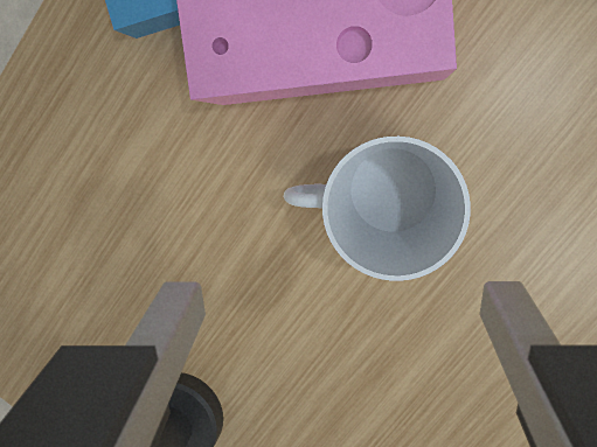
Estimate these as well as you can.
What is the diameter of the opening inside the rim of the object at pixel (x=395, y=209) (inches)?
about 4 inches

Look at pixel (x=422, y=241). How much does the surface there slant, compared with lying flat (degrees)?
about 84 deg

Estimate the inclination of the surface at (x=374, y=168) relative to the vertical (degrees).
about 90 deg

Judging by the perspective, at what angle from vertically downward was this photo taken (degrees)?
about 17 deg

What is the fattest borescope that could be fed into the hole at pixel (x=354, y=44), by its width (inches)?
about 1 inch

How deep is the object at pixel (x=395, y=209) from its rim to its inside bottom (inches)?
about 4 inches

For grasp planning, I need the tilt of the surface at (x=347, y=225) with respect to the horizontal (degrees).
about 85 deg

